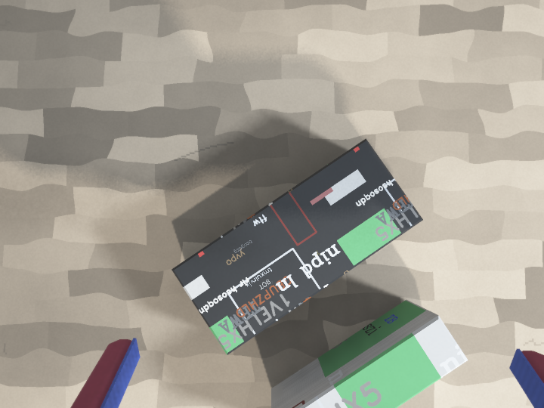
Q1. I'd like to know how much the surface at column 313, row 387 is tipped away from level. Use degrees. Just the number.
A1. 90

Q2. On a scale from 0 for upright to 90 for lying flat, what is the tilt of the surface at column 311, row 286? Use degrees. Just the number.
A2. 90

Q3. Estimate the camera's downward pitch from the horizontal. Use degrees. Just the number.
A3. 86

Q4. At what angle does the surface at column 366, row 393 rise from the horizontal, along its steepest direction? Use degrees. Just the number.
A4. 0

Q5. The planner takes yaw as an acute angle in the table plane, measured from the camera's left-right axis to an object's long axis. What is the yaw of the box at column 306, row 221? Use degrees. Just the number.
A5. 34

